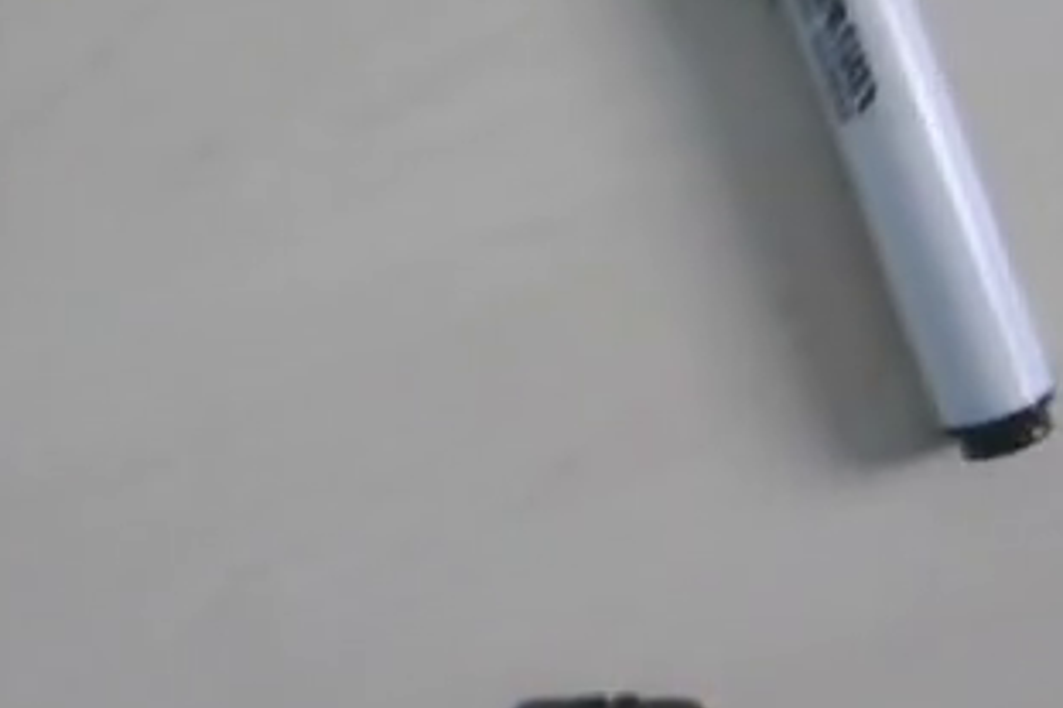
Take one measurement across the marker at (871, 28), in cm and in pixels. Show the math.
Real size: about 1.6 cm
Edge pixels: (805, 53), (921, 11)
Size in pixels = sqrt((921 - 805)^2 + (53 - 11)^2) = 123 px
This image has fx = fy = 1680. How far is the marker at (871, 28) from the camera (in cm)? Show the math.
Depth = focal length * real size / size in pixels = 1680 * 1.6 / 123 = 21.9 cm
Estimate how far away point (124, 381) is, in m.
0.226
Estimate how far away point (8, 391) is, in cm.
22.5
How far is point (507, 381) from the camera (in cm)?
23.2
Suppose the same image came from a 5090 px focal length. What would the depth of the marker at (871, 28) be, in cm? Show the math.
Depth = focal length * real size / size in pixels = 5090 * 1.6 / 123 = 66.2 cm
